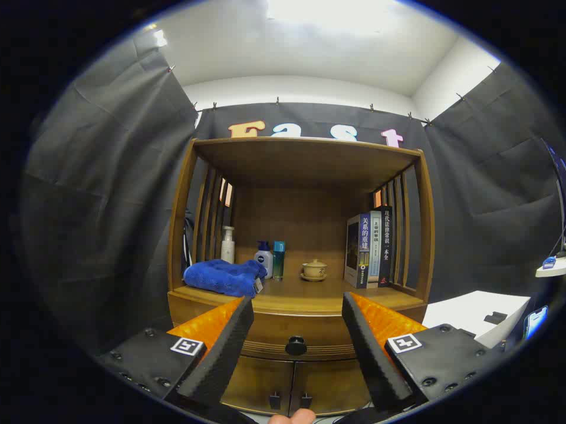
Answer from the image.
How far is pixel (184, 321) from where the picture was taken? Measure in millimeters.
It's 320 millimeters away.

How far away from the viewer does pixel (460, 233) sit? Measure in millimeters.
About 817 millimeters.

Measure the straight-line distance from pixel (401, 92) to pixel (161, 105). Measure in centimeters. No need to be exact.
I'd say 259 centimeters.

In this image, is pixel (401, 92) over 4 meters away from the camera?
no

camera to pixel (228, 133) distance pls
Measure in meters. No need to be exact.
Maybe 1.30 meters.

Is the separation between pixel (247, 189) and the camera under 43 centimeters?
no

